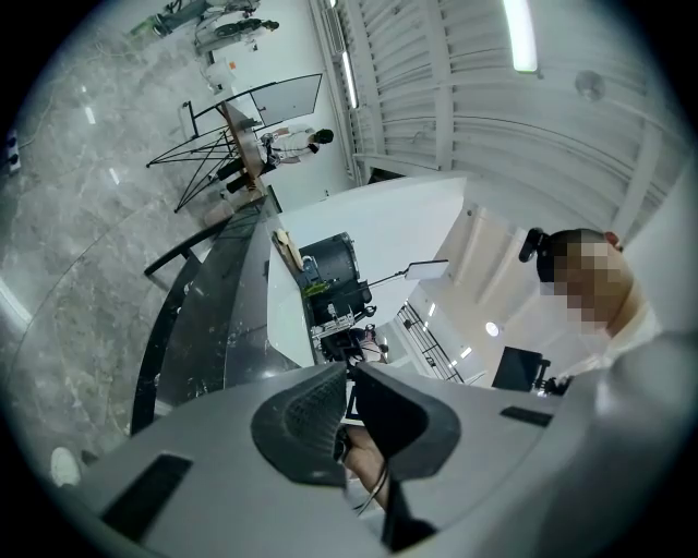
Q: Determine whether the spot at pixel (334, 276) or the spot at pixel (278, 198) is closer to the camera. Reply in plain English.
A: The spot at pixel (334, 276), by the look of it.
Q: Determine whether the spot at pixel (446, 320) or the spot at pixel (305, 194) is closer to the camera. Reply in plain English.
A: The spot at pixel (305, 194), by the look of it.
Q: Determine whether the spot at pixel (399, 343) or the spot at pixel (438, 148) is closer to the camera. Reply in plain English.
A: The spot at pixel (438, 148), by the look of it.
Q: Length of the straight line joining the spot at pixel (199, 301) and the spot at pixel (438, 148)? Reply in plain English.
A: roughly 8.6ft
